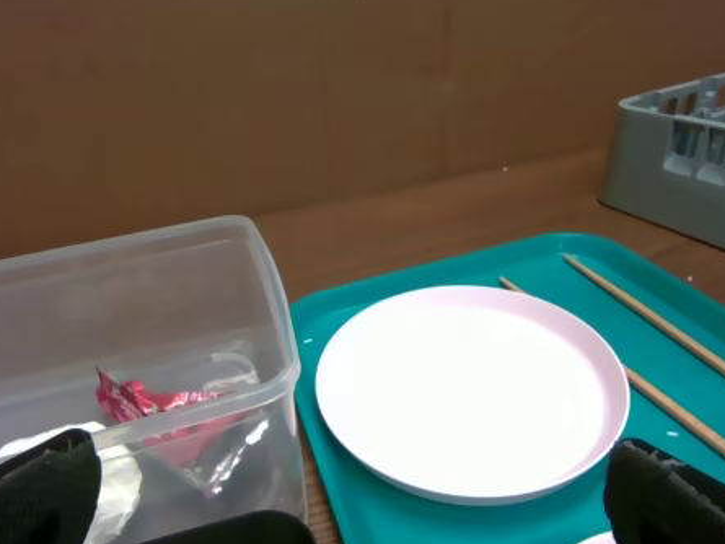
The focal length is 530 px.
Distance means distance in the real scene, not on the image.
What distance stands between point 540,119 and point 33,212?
1.958 ft

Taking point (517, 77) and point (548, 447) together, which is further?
point (517, 77)

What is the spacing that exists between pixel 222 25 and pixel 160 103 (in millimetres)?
98

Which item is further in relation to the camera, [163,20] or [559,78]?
[559,78]

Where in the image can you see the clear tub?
(46, 287)

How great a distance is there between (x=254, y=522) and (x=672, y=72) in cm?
76.6

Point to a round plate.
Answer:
[473, 390]

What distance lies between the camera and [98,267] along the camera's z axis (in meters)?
0.34

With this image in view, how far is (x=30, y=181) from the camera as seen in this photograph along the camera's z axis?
0.52m

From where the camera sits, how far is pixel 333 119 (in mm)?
589

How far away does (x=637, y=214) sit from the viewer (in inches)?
20.89

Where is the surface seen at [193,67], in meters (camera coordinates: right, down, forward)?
(-0.168, -0.202, 0.519)

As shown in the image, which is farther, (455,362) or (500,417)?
(455,362)

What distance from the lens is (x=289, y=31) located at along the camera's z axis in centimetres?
53.3

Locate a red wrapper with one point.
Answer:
[150,404]

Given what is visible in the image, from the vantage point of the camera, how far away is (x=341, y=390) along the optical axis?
0.33m

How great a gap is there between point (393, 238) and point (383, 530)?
0.32 meters

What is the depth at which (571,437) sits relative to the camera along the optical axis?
298 mm

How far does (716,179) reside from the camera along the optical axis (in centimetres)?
45.8

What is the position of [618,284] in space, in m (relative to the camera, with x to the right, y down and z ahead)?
(0.209, 0.010, 0.434)
